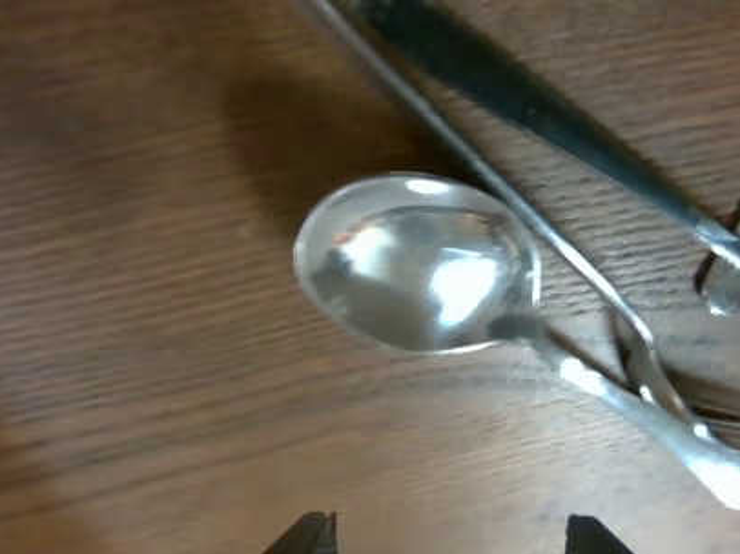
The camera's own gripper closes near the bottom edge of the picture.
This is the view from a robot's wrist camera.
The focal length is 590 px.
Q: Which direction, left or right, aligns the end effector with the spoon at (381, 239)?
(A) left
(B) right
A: (A) left
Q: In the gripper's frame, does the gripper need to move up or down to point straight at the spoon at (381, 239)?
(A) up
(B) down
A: (A) up
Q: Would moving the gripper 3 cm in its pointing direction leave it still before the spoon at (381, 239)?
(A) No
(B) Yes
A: (B) Yes
